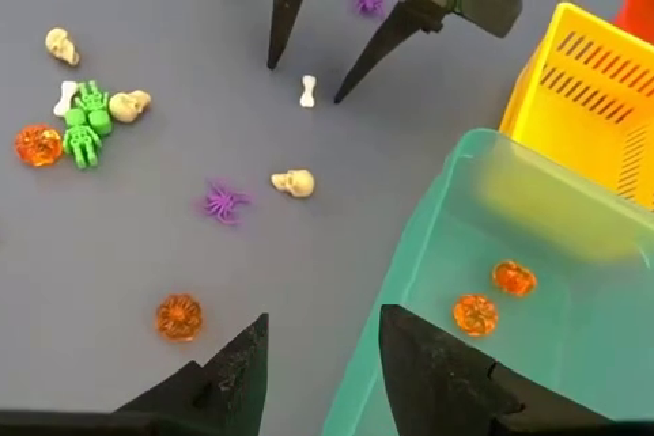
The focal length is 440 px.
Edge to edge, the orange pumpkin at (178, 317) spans 2.2 centimetres.
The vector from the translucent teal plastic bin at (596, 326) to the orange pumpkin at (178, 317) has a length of 23.6 centimetres.
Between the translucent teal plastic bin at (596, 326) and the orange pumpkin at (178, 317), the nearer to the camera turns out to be the orange pumpkin.
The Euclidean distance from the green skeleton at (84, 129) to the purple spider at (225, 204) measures 8.9 centimetres.
